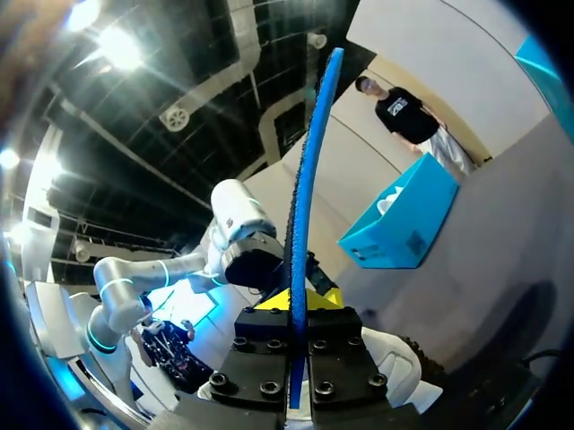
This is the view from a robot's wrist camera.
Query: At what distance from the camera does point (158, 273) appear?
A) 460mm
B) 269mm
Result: A
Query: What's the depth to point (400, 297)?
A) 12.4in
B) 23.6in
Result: A
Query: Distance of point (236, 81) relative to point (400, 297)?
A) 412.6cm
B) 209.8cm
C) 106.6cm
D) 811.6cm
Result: A
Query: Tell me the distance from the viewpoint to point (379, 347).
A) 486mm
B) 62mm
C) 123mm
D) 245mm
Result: C
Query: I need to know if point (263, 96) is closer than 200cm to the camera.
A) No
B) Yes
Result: A
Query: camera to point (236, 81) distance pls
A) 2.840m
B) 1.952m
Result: A
